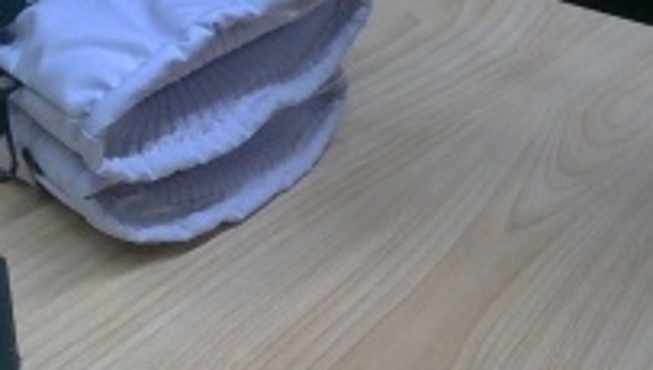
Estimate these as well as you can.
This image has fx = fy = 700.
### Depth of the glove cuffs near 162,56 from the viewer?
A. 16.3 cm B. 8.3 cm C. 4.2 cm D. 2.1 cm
A

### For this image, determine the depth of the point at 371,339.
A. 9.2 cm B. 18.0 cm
B

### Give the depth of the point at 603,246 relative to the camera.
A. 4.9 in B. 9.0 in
B

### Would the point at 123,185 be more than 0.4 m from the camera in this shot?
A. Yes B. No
B

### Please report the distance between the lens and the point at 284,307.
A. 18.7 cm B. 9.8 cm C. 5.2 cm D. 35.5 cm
A

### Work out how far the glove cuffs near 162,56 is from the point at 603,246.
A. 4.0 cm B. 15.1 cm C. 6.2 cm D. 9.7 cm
B

